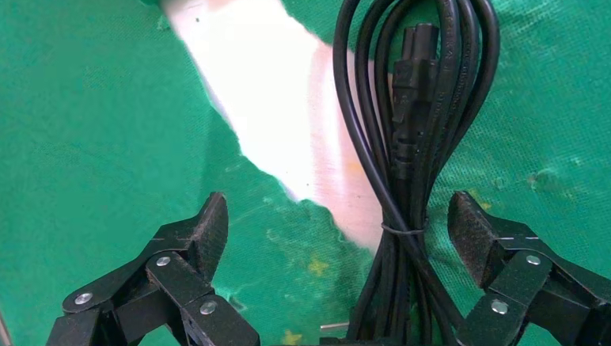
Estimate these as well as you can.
Q1. how far between the point at (207, 148) and the point at (323, 280)
(A) 0.104 m (B) 0.183 m
A1. A

Q2. From the camera's point of view, which is nearer: the point at (303, 173) or the point at (577, 96)?
(A) the point at (303, 173) (B) the point at (577, 96)
A2. B

Q3. For my depth test, please say which of the point at (536, 222) and the point at (323, 280) is the farther object.
(A) the point at (323, 280) (B) the point at (536, 222)
A3. A

Q4. Which of the point at (569, 246) and the point at (207, 148) is the camera farther from?
(A) the point at (569, 246) (B) the point at (207, 148)
A4. B

Q5. What's the depth of the point at (494, 228) in this frame?
(A) 0.025 m (B) 0.264 m (C) 0.120 m (D) 0.055 m
A5. C

